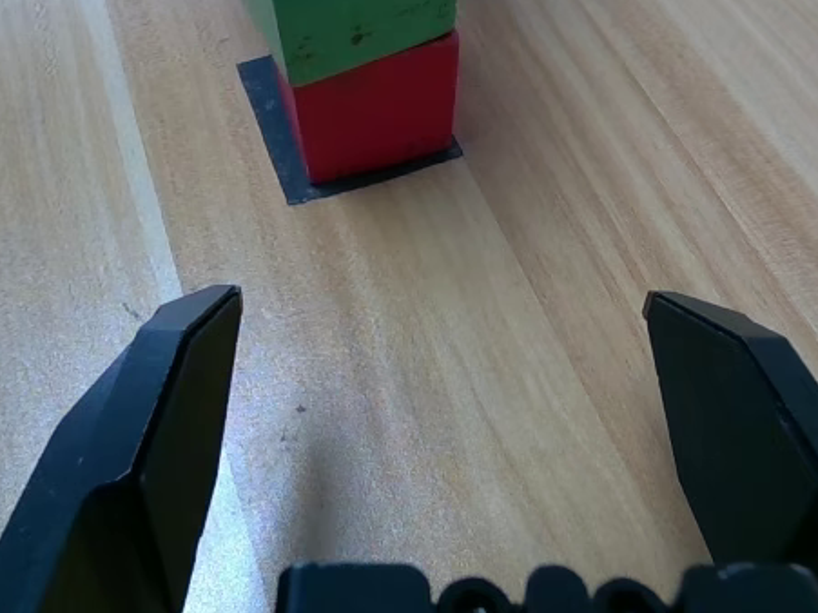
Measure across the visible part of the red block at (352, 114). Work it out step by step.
Real size ≈ 4.2 cm
Endpoints: (293, 128), (456, 92)
Size in pixels = √((456 − 293)² + (128 − 92)²) = 167 px
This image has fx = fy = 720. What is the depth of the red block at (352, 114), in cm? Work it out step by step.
Distance from the camera = focal length × real size / size in pixels = 720 × 4.2 / 167 = 18.1 cm
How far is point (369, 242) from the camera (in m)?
0.185
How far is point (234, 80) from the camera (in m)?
0.213
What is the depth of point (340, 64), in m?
0.158
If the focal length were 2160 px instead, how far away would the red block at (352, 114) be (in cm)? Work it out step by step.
Distance from the camera = focal length × real size / size in pixels = 2160 × 4.2 / 167 = 54.3 cm
